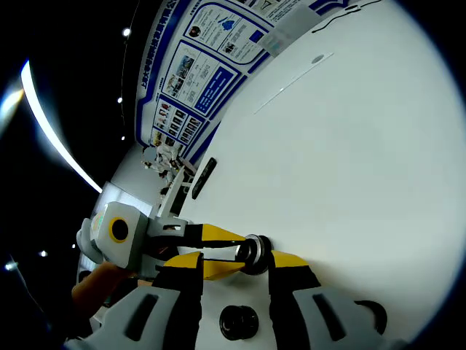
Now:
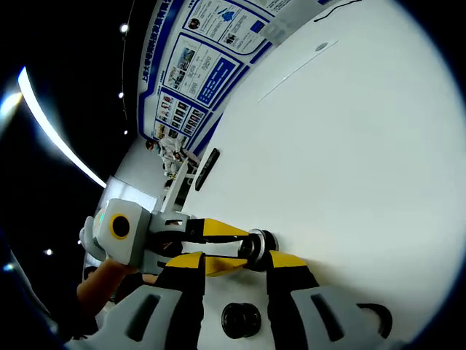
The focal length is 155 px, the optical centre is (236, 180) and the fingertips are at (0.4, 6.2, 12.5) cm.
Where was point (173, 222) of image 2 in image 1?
[171, 226]
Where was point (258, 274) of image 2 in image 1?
[255, 278]
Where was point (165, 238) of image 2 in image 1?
[162, 243]
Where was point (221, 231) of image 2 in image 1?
[219, 236]
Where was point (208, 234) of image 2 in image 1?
[206, 239]
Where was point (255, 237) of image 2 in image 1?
[251, 242]
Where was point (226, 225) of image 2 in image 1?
[223, 231]
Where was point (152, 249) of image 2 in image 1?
[149, 253]
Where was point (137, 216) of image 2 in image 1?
[136, 220]
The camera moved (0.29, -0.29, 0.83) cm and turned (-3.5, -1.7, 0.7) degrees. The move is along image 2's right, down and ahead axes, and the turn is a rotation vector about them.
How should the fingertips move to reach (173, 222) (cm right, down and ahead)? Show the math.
Match in image 1: (171, 226)
Lens distortion: small
Without the rotation = (171, 226) rotated by (3.5, 1.7, -0.7) degrees = (178, 216)
Disparity in y = 216 − 222 = -6 px, too small to triangulate
Depth by eye ≈ 16.9 cm
Right of the camera ≈ -7.4 cm
Down from the camera ≈ 4.9 cm
From the fingertips = (right, down, depth) − fingertips = (-7.4, 4.9, 16.9) − (0.4, 6.2, 12.5) = (-7.8, -1.3, 4.4) cm
Would closing now pinch that exact spot? no
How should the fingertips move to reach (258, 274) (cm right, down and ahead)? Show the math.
Match in image 1: (255, 278)
Lens distortion: too large to triangulate
Depth by eye ≈ 13.6 cm
Right of the camera ≈ 2.3 cm
Down from the camera ≈ 9.6 cm
From the fingertips = (right, down, depth) − fingertips = (2.3, 9.6, 13.6) − (0.4, 6.2, 12.5) = (1.9, 3.4, 1.1) cm
Would closing now pinch that exact spot? no
